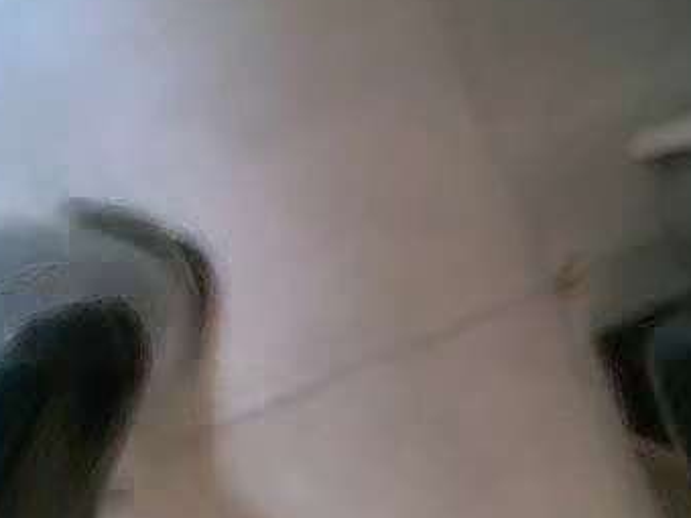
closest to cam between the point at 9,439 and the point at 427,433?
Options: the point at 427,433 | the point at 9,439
the point at 9,439
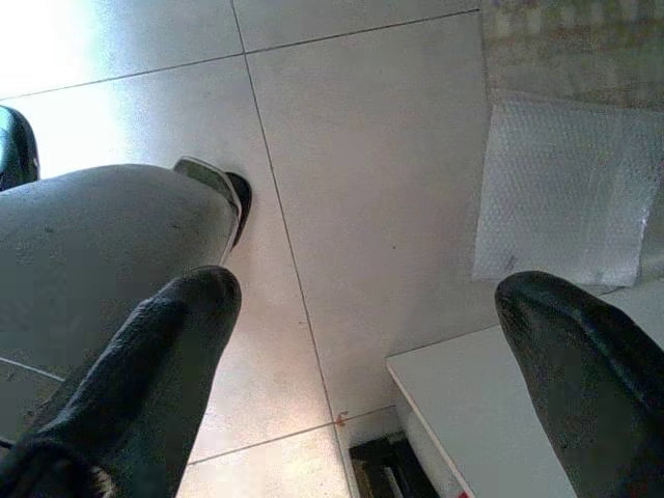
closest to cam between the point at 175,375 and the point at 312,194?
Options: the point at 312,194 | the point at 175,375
the point at 175,375
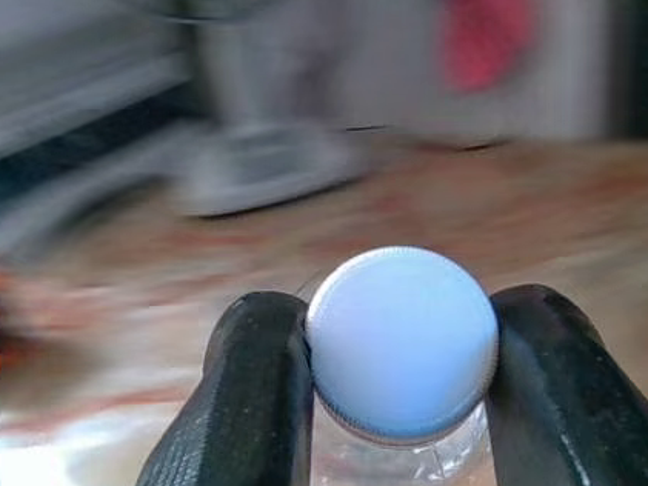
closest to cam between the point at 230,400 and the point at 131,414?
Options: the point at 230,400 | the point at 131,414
the point at 230,400
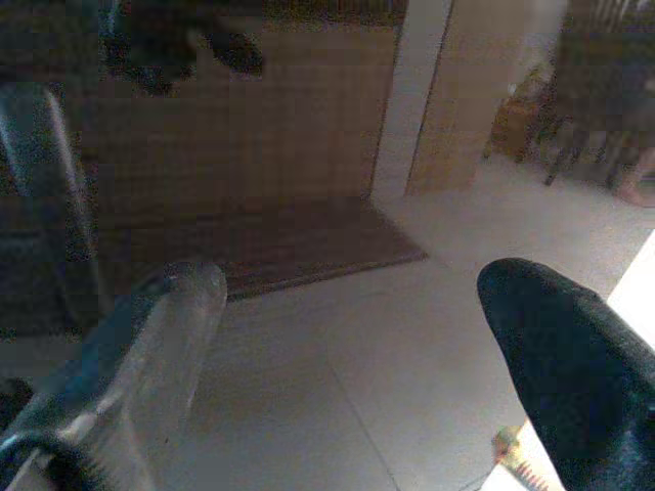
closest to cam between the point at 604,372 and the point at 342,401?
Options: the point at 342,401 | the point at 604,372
the point at 604,372
